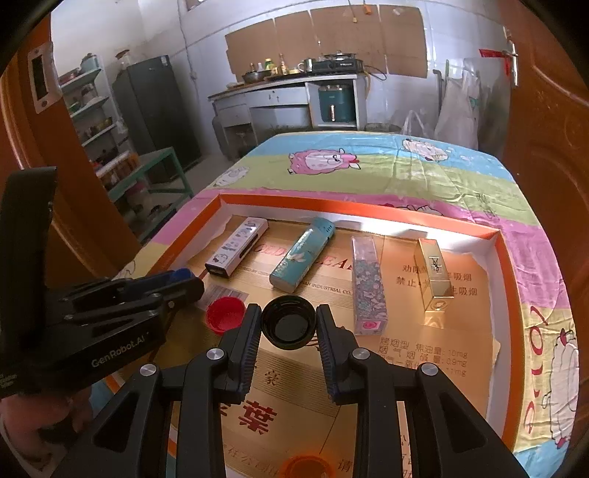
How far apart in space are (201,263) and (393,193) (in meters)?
0.232

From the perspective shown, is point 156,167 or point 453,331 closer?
point 453,331

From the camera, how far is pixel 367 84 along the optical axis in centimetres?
132.7

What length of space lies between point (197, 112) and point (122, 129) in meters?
0.927

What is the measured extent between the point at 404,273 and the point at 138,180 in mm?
2142

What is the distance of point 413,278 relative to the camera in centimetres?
16.2

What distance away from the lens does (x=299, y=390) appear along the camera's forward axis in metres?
0.121

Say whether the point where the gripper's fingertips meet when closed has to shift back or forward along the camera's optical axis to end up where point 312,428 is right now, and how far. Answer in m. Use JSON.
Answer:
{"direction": "back", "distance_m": 0.025}

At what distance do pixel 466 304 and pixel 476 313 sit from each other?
1.2cm

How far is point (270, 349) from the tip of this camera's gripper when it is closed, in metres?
0.035

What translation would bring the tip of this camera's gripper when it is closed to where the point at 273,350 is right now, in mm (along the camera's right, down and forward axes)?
(-12, 29, 12)

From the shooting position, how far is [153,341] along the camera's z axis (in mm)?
94

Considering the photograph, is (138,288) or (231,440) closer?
(231,440)

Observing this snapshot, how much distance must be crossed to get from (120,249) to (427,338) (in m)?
0.349

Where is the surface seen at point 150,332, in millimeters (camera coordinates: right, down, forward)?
(-70, 40, 93)

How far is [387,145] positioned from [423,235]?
10.55 inches

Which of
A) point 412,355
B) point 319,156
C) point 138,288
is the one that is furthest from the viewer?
point 319,156

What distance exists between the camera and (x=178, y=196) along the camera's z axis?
1.654 meters

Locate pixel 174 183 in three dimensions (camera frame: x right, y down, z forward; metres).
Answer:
(-1.193, -0.709, 2.048)

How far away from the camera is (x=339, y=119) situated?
1.393 metres

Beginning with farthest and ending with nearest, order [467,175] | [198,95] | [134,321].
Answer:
[198,95], [467,175], [134,321]

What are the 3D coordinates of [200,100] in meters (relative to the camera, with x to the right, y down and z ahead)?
(-1.053, -1.766, 2.070)

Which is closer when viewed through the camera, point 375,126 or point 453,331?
point 453,331

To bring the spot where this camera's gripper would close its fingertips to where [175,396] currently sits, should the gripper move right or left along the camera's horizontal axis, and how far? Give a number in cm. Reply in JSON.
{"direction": "left", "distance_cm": 4.1}

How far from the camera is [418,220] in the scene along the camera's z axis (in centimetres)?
17.4

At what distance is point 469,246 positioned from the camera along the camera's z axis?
0.519 feet

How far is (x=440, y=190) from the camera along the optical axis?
0.794 ft
